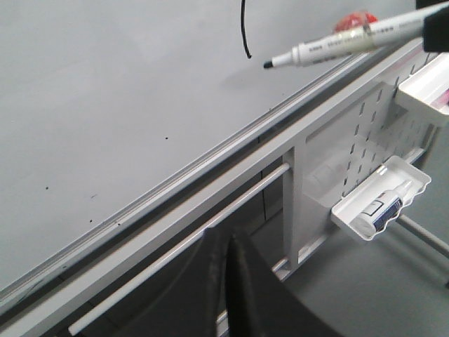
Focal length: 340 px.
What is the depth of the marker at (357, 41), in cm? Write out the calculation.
Actual size ≈ 1.4 cm
Edge pixels: (354, 28), (361, 52)
Size in the image = √((361 − 354)² + (52 − 28)²) = 25 px
Depth = focal length × actual size / size in the image = 340 × 1.4 / 25 = 19.0 cm
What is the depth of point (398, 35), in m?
0.199
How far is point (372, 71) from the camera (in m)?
0.443
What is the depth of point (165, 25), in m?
0.218
